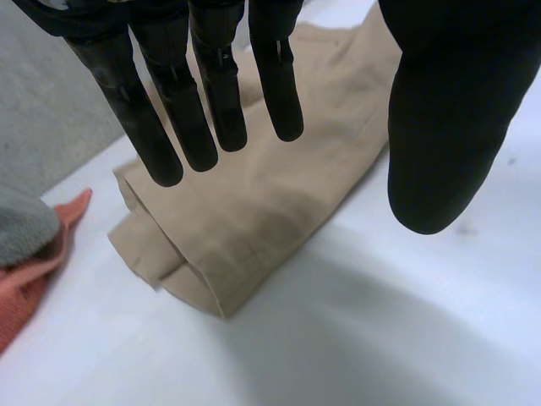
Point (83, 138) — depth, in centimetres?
About 64.5 cm.
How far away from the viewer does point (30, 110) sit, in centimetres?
About 58.5 cm.
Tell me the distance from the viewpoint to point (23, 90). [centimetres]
About 57.2 cm.
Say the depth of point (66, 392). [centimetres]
About 20.4 cm.
